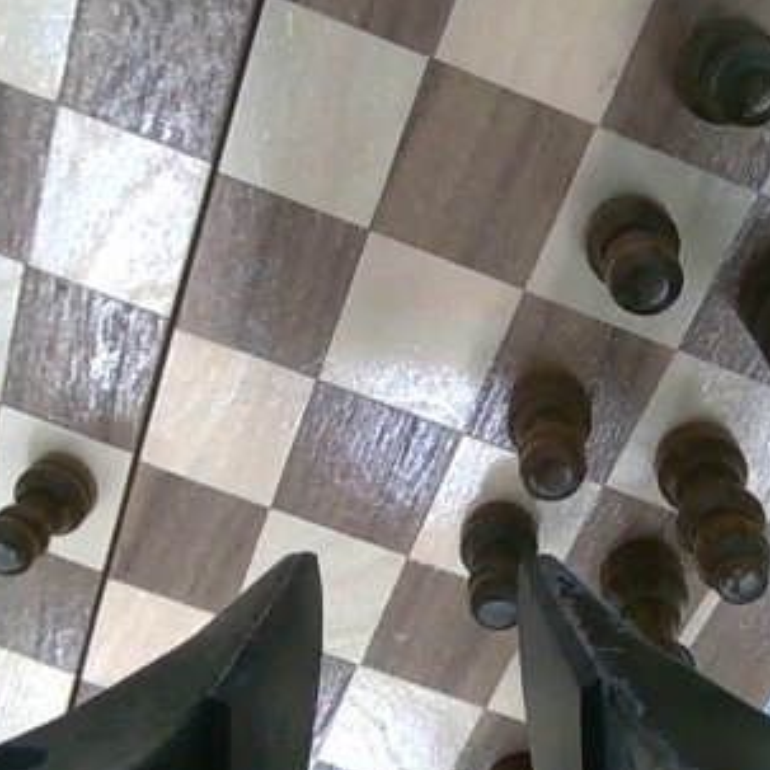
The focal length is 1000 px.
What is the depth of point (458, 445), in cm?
19.3
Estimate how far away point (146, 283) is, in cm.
18.3
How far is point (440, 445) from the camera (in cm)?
19.3
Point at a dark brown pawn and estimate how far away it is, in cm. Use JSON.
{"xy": [700, 456], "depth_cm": 17.8}
